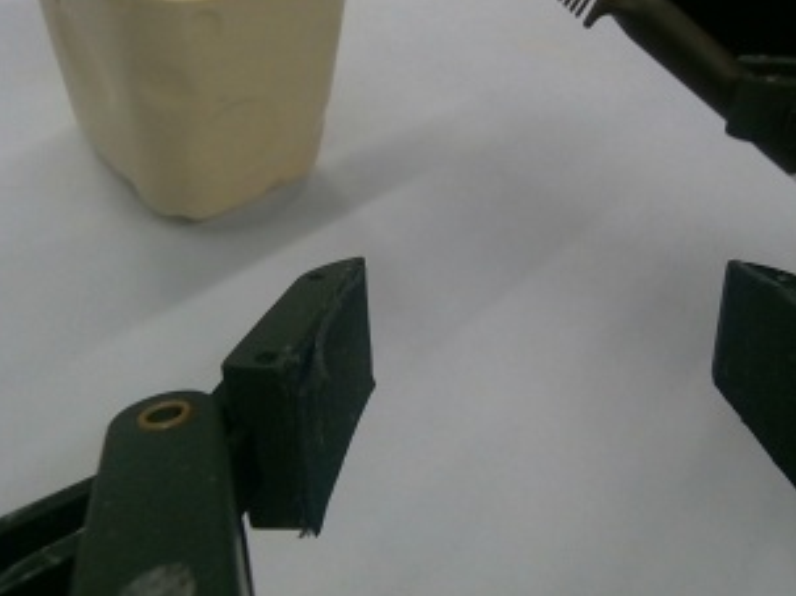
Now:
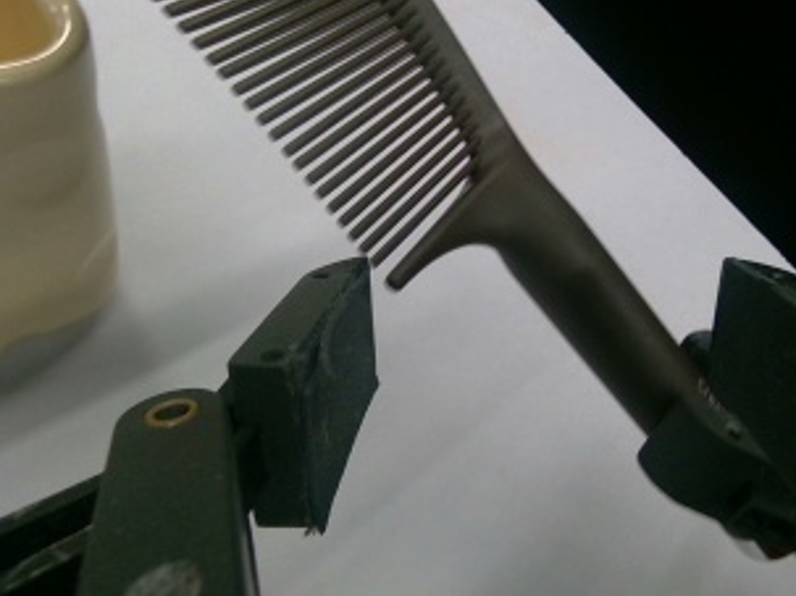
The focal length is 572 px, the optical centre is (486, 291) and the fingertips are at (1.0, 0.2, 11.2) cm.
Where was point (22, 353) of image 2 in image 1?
[271, 197]
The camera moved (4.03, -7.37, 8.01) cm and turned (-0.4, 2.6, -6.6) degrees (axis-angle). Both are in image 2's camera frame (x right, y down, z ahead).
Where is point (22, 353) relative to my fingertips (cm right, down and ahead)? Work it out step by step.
In image 1: (271, 197)
Lens distortion: small
With the camera's turn undone = (271, 197) rotated by (0.4, -2.6, 6.6) degrees = (253, 165)
Shift in x = 253 - 22 = 231 px
Pixels from centre = 253 - 486 = -233 px
Depth = (focal length * move right - pixels from centre * move ahead) / shift = (572 * 4.03 - (-233) * 8.01) / 231 = (2305.16 - (-1866.33)) / 231 = 4171.49 / 231 = 18.1 cm
Right of the camera ≈ -14.9 cm
Down from the camera ≈ 2.0 cm
From the fingertips = (right, down, depth) - fingertips = (-14.9, 2.0, 18.1) - (1.0, 0.2, 11.2) = (-15.9, 1.8, 6.9) cm
If I closed now, would that point be between the fingertips? no
